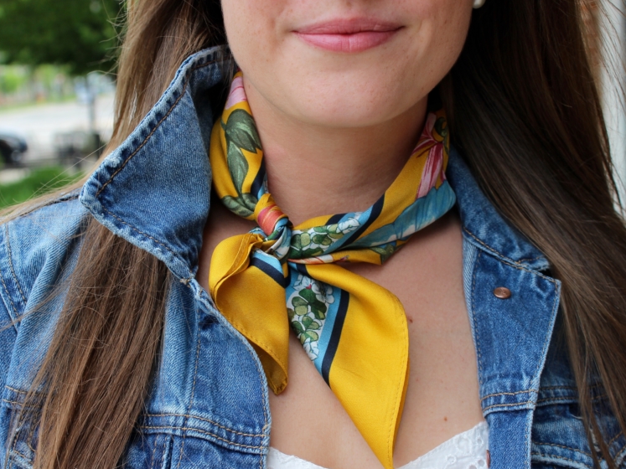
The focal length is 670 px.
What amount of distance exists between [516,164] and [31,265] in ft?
3.39

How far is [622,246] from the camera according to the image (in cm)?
147

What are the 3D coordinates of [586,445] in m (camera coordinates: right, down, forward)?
(0.51, 0.39, 1.29)

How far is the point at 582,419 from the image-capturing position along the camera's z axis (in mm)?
1287

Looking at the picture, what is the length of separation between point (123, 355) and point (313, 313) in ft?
1.16

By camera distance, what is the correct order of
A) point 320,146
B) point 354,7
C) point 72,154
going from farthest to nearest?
point 72,154 → point 320,146 → point 354,7

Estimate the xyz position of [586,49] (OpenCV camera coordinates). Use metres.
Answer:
(0.61, -0.42, 1.53)

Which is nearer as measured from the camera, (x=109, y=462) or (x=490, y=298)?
(x=109, y=462)

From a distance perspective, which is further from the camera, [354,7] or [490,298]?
[490,298]

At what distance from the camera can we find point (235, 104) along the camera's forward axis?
1.35 m

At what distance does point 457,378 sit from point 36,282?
0.80 meters

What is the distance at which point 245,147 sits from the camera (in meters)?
1.31

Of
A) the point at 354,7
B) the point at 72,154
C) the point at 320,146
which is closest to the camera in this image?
the point at 354,7

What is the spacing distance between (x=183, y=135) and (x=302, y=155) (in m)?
0.23

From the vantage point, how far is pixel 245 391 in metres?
1.17

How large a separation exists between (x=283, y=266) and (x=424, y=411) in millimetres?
368

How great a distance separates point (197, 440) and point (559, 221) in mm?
880

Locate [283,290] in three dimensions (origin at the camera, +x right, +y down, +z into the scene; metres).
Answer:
(-0.05, 0.10, 1.23)

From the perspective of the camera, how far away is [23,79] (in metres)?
42.7

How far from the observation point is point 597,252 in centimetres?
143

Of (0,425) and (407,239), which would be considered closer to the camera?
(0,425)

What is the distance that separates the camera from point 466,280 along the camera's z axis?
142 centimetres

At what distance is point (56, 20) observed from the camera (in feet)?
26.5
